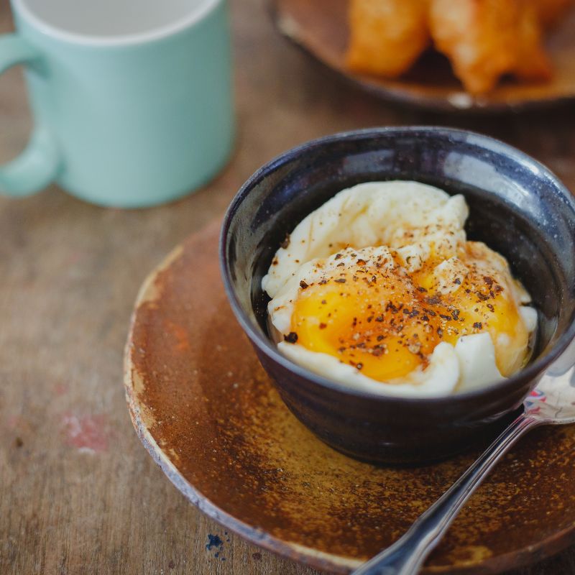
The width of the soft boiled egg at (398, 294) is 80 millimetres.
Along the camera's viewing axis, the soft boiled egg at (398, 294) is 334 millimetres out.
